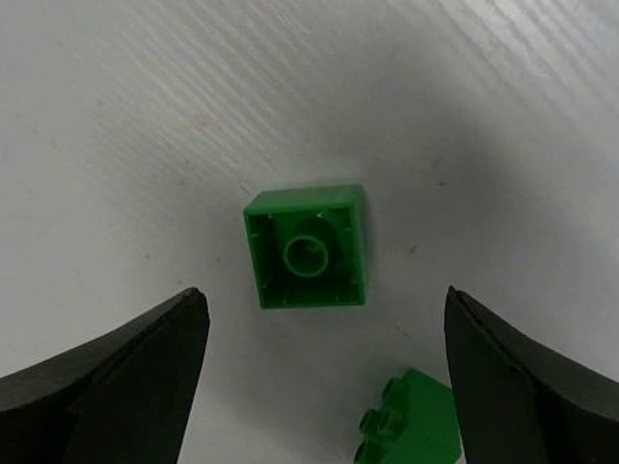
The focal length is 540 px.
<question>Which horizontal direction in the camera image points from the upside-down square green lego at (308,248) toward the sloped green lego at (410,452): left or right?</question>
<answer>right</answer>
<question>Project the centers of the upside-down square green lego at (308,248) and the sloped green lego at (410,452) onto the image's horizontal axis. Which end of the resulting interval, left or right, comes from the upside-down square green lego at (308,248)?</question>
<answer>left</answer>
